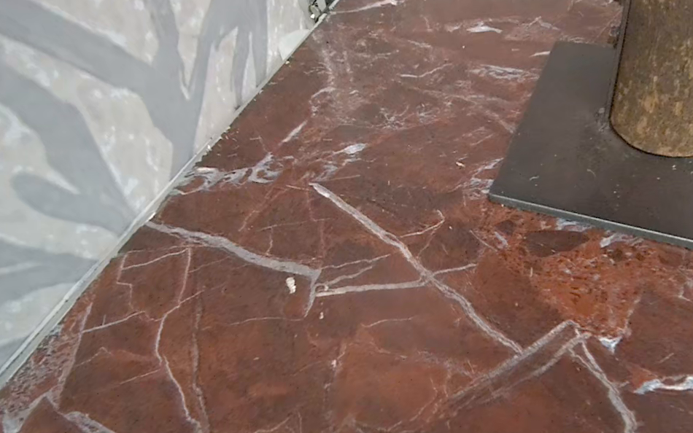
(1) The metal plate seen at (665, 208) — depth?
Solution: Approx. 8.0in.
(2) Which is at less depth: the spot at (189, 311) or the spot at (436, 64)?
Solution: The spot at (189, 311).
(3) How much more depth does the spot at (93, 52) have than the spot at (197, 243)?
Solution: Approx. 2.4in.
